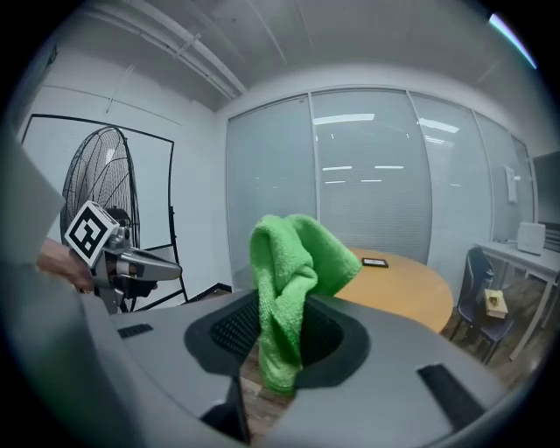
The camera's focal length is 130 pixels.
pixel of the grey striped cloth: grey striped cloth not visible
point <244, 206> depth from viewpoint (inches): 57
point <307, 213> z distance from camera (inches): 48
